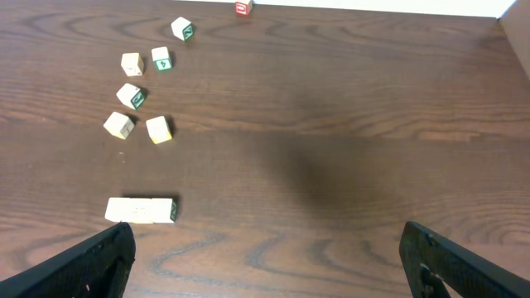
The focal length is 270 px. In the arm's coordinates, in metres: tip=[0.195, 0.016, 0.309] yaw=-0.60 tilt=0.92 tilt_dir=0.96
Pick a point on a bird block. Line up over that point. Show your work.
Bird block: pixel (118, 124)
Spot straight below the gripper: (258, 279)
Gap right in the picture ~ -0.236 m
Gap up in the picture ~ 0.226 m
Picture right, in the arm's axes = (cos(yaw), sin(yaw)) = (cos(-0.60), sin(-0.60)) = (0.825, -0.565)
Picture up, in the arm's axes = (-sin(yaw), cos(yaw)) = (0.565, 0.825)
Move = gap right * picture right + gap up * picture up = -0.236 * (0.825, -0.565) + 0.226 * (0.565, 0.825) = (-0.067, 0.320) m
New position = tip + move = (0.195, 0.016) + (-0.067, 0.320) = (0.128, 0.336) m
Length of the move = sqrt((-0.067)**2 + 0.320**2) = 0.327 m
Lined up before the move (within 0.02 m)? 0.327 >= 0.02, so no
